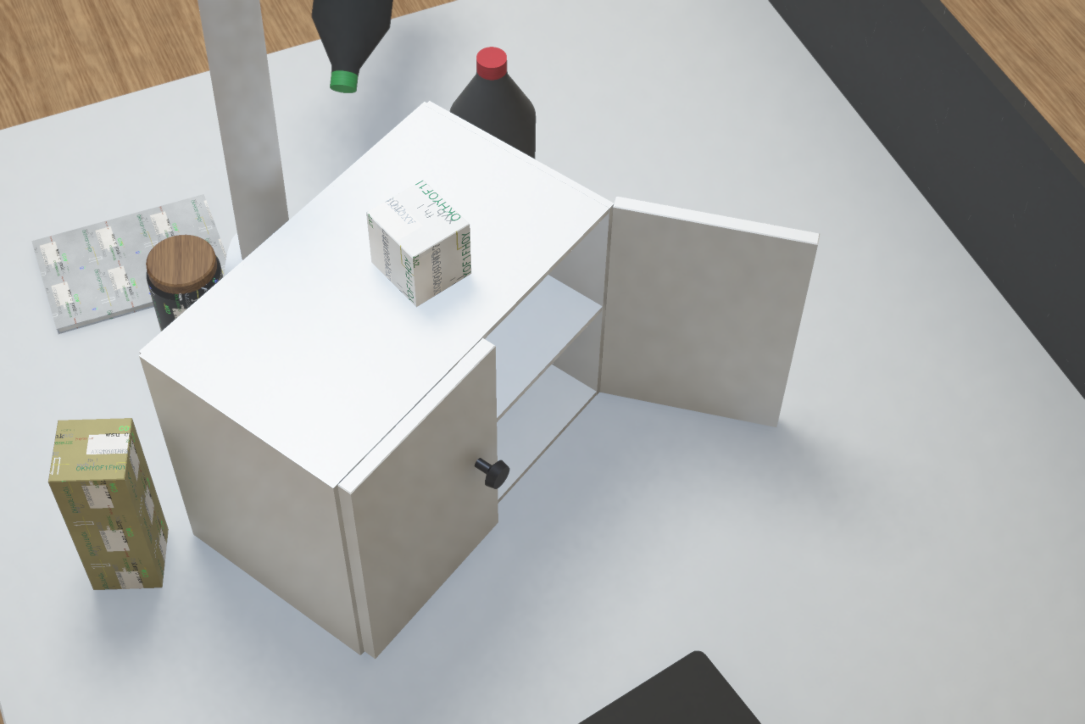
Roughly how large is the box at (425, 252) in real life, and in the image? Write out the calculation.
True size: about 9.2 cm
Edge pixels: (392, 197), (447, 287)
Size in pixels = sqrt((447 - 392)^2 + (287 - 197)^2) = 105 px
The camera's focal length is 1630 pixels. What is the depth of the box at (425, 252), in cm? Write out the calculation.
Distance from the camera = focal length * true size / size in pixels = 1630 * 9.2 / 105 = 142.8 cm
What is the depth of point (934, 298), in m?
1.81
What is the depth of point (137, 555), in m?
1.53
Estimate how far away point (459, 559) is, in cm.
158.7
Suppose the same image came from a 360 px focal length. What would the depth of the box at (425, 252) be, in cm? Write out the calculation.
Distance from the camera = focal length * true size / size in pixels = 360 * 9.2 / 105 = 31.5 cm
